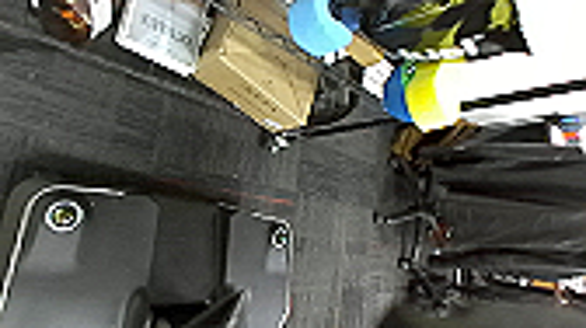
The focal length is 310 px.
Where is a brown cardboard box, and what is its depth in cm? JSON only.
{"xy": [259, 78], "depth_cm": 78.5}
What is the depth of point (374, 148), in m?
1.801
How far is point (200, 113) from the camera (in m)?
1.034
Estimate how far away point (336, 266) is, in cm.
149.4
